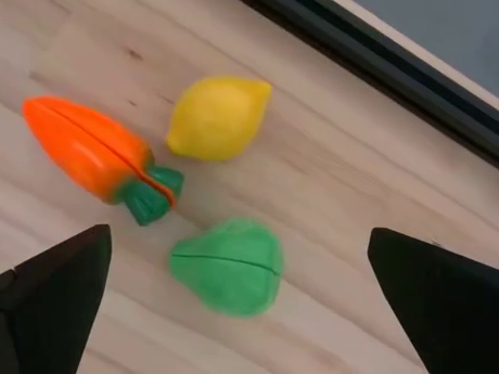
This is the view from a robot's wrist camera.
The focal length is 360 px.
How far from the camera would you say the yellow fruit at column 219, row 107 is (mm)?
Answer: 178 millimetres
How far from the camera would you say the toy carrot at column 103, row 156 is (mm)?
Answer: 173 millimetres
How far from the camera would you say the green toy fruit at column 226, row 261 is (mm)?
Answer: 170 millimetres
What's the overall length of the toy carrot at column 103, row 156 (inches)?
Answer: 3.7 inches
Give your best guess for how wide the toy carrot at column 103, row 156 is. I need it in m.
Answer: 0.036 metres
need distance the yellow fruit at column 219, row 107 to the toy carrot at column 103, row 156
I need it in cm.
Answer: 6.2 centimetres
